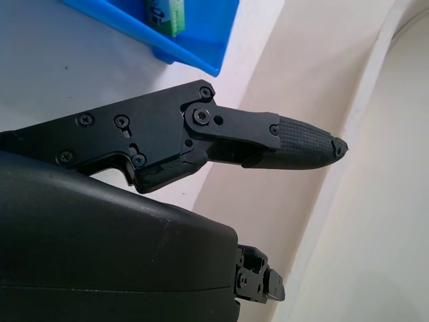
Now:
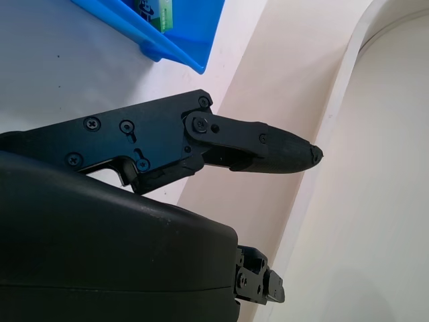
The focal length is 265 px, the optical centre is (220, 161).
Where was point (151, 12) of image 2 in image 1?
[161, 15]
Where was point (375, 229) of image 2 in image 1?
[406, 232]
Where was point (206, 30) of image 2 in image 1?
[220, 29]
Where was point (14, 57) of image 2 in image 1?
[23, 72]
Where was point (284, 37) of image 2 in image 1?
[307, 28]
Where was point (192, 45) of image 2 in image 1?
[205, 45]
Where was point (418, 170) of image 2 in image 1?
out of view
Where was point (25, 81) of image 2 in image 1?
[35, 95]
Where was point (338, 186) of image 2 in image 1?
[365, 186]
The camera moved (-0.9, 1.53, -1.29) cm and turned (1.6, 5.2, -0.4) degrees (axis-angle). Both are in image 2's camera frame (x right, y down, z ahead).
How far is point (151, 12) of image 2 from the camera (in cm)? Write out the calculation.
Same point in image 1: (161, 15)
Lens distortion: small
Without the rotation = (161, 15) rotated by (-1.6, -5.2, 0.4) degrees = (137, 21)
Disparity in x = 137 − 151 = -14 px
Pixels from centre = 137 − 220 = -83 px
Depth = (focal length × move right − pixels from centre × move ahead) / disparity = (265 × (-0.9) − (-83) × (-1.29)) / (-14) = (-238.5 − 107.07) / (-14) = -345.57 / (-14) = 24.7 cm
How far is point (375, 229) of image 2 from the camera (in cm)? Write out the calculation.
Same point in image 1: (406, 232)
Lens distortion: small
Without the rotation = (406, 232) rotated by (-1.6, -5.2, 0.4) degrees = (373, 237)
Disparity in y = 237 − 229 = 8 px, too small to triangulate
Estimated depth ≈ 60.2 cm
